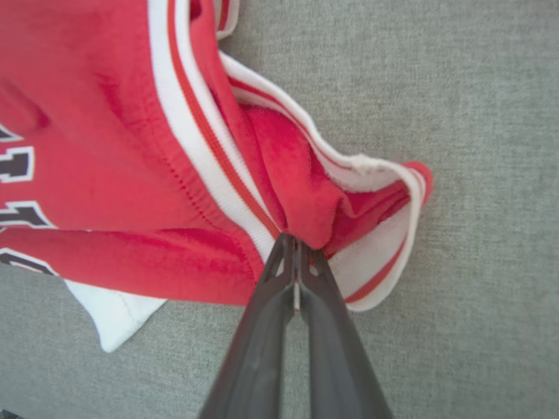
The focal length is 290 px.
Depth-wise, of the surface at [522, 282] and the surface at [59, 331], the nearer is the surface at [522, 282].
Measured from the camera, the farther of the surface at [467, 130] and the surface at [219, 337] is the surface at [219, 337].
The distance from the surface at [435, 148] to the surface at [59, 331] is 6.8 in.
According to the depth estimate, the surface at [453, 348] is 3.3 in from the camera.
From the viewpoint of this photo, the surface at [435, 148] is 3.5 in away.
